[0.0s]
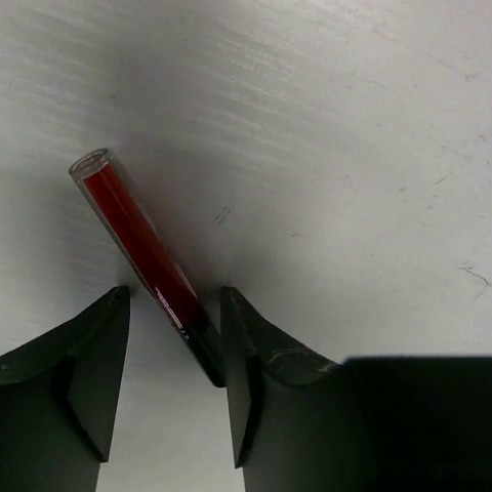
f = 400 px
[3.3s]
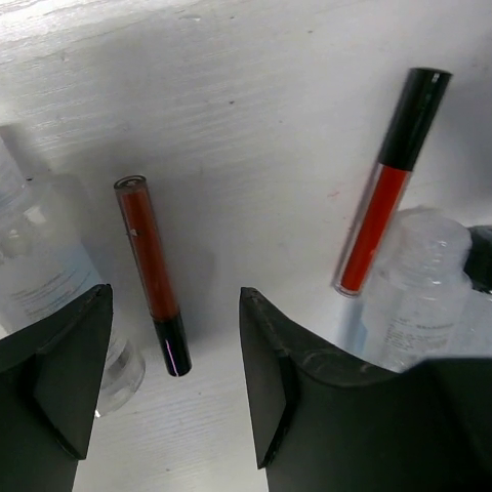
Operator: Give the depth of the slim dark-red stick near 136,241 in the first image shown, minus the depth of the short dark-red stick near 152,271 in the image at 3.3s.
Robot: -0.046 m
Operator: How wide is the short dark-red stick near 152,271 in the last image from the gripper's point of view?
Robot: roughly 0.012 m
